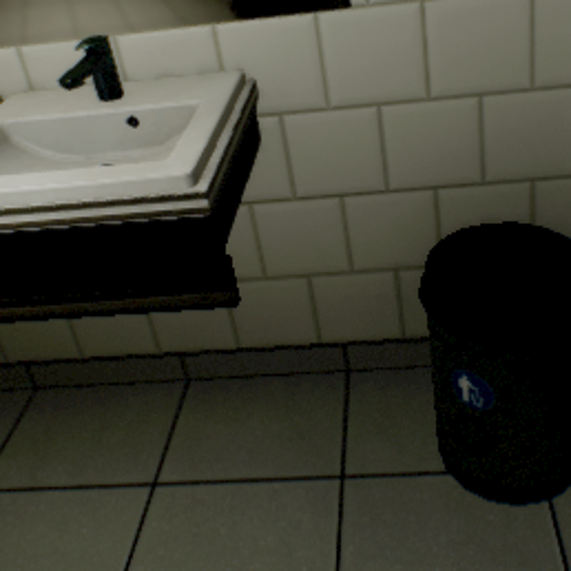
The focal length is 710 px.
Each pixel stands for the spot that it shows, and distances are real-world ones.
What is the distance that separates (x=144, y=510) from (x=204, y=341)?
0.50 meters

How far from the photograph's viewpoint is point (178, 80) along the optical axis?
1676mm

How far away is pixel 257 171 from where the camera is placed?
186cm

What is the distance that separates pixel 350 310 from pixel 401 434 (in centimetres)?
37

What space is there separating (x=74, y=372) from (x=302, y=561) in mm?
983

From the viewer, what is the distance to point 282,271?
2.05 metres

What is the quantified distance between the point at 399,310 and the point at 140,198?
1.03 meters

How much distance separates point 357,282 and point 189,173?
0.90 meters

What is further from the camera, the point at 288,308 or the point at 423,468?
the point at 288,308

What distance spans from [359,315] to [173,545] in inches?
30.0

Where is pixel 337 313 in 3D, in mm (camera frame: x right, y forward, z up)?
(160, 2113, -65)

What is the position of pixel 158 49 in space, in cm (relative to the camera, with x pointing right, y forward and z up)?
(-31, 169, 59)

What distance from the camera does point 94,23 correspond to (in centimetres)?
167

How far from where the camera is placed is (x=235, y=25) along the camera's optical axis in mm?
1631

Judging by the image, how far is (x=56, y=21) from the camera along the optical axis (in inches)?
66.1

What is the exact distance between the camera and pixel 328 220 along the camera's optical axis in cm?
193

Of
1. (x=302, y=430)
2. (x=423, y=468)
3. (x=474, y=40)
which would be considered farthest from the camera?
(x=302, y=430)

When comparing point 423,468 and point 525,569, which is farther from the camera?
point 423,468

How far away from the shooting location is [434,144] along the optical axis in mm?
1757

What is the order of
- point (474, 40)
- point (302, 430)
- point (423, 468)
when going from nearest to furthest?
point (474, 40)
point (423, 468)
point (302, 430)

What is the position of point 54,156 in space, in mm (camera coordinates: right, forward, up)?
(-533, 1658, 313)

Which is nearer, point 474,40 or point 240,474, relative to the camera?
point 474,40

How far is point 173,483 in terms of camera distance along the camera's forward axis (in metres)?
2.00
